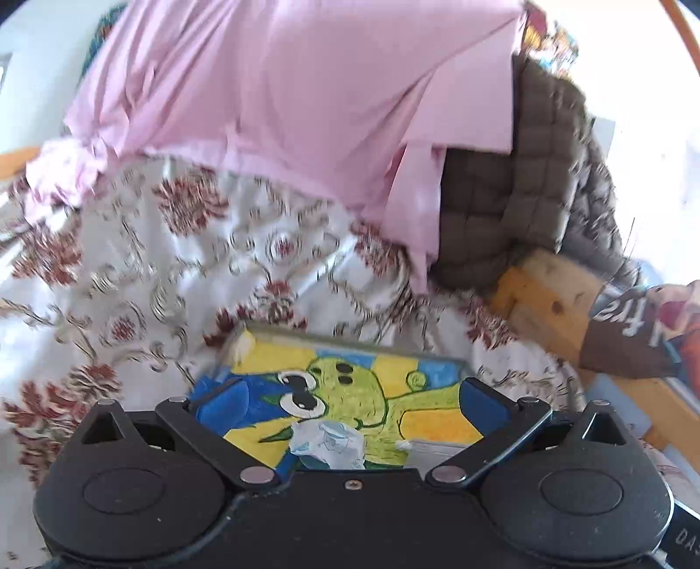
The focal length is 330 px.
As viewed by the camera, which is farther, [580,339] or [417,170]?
[417,170]

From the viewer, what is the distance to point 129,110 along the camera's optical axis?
25.01 inches

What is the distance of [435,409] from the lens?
0.435m

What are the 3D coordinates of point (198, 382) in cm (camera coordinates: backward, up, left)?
(-32.1, -8.7, 17.0)

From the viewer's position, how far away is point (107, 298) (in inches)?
14.32

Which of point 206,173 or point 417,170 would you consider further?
point 417,170

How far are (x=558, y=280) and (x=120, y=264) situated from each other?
2.578 ft

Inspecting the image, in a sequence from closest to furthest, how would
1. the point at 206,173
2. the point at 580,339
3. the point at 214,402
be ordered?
1. the point at 214,402
2. the point at 580,339
3. the point at 206,173

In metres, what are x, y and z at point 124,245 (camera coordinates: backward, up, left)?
(-0.409, 0.088, 0.356)

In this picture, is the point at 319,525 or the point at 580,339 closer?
the point at 319,525

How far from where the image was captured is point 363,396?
0.427 m

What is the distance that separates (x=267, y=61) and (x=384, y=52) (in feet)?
1.155

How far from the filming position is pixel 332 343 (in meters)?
0.490

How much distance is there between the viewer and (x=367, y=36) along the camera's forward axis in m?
0.752

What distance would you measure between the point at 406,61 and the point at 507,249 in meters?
0.657

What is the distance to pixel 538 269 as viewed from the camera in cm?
62.3

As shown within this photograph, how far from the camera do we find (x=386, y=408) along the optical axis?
16.32 inches

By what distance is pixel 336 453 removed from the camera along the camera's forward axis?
0.283 meters

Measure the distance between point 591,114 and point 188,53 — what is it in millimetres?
1728

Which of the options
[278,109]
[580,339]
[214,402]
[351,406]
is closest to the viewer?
[214,402]

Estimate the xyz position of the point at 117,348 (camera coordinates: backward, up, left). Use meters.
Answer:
(-0.335, -0.058, 0.301)

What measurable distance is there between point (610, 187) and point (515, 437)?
3.219 ft

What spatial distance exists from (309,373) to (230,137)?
58.1 cm
